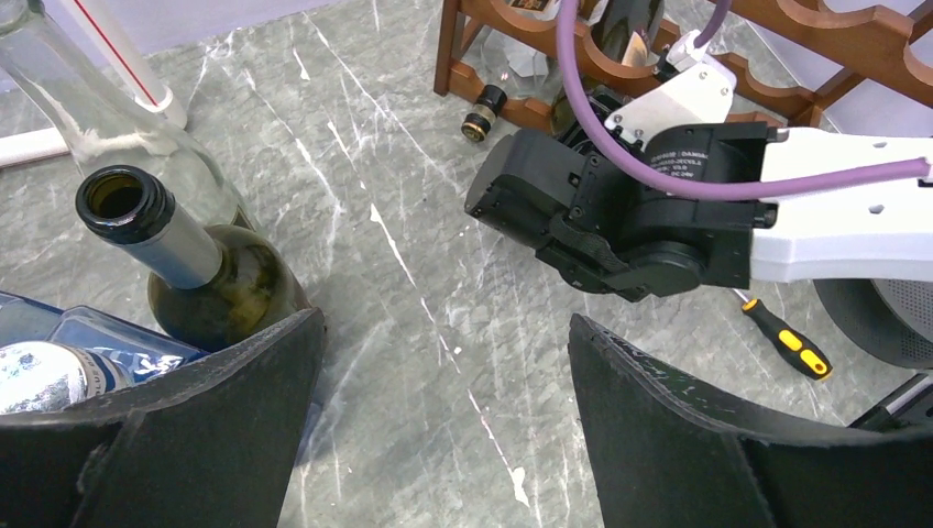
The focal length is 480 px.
sensor-to-bottle at (114, 134) distance: 0.26 meters
axial distance tip to the wine rack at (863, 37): 0.25 meters
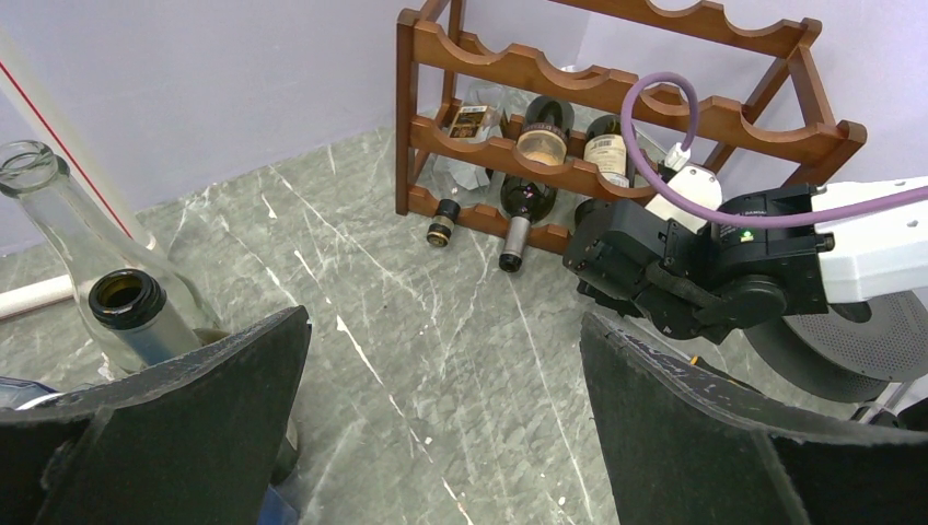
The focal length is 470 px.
sensor-to-bottle at (91, 245) distance: 0.29 meters
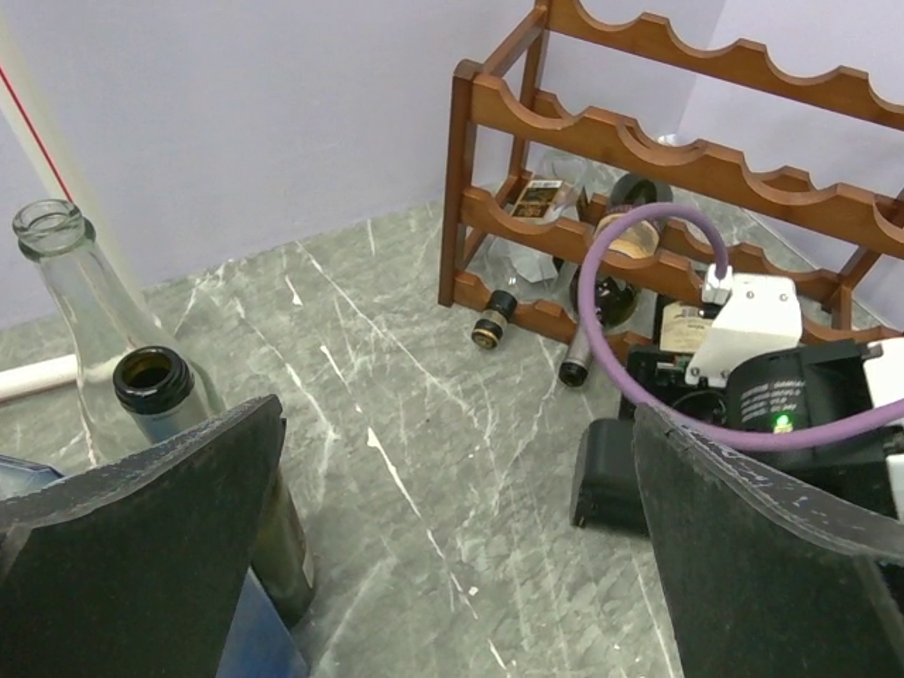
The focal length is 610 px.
sensor-to-bottle at (110, 325) distance: 0.34 meters
